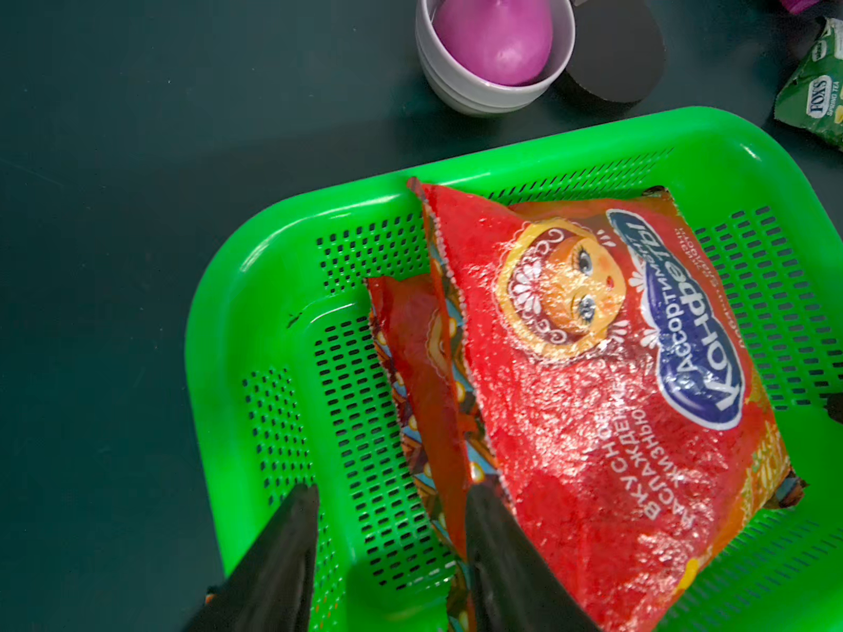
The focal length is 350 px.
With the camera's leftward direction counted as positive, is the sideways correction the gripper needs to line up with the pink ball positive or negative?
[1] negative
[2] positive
1
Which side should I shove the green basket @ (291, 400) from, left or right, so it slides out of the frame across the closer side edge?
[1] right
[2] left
1
